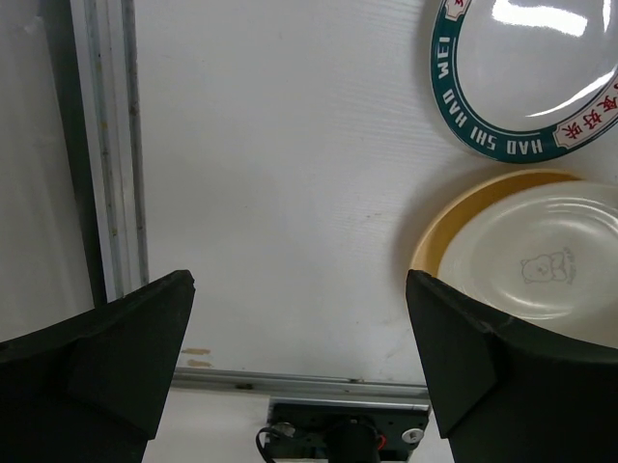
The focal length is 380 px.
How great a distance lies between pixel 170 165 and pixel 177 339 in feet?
0.701

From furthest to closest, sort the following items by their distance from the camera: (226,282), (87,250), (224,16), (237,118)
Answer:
(87,250), (226,282), (237,118), (224,16)

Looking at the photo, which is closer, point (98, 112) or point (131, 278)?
point (98, 112)

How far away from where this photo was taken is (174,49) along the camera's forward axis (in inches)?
10.63

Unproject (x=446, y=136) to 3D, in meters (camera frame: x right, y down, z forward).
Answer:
(0.111, -0.083, 0.311)

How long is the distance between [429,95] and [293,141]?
0.370 ft

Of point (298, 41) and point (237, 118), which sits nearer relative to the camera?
point (298, 41)

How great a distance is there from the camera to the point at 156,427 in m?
0.115

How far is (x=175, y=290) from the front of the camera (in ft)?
0.429

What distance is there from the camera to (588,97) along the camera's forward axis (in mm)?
295

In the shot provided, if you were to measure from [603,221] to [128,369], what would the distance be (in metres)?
0.387

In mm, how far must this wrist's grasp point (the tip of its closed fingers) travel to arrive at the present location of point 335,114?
188

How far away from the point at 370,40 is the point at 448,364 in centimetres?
24.8

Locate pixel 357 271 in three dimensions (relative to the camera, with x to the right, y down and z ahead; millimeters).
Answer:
(45, 34, 370)

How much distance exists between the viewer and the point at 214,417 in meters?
0.457

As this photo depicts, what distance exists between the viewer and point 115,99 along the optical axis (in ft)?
0.964

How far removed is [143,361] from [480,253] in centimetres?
33.1

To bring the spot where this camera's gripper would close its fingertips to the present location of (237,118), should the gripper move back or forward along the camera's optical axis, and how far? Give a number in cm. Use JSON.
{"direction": "forward", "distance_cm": 14.5}

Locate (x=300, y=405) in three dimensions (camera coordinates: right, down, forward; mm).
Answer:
(-13, 206, 459)

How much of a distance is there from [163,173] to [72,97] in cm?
10.5

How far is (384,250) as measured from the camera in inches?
14.18

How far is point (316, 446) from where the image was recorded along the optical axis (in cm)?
48.2

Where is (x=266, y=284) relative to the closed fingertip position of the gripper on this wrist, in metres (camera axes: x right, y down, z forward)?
(-0.038, 0.030, 0.221)

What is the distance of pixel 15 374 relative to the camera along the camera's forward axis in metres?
0.061

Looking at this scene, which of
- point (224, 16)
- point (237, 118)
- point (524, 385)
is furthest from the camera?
point (237, 118)

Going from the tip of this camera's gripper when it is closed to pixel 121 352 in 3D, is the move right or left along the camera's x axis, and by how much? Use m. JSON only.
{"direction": "left", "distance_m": 0.042}

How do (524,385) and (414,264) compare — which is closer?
(524,385)
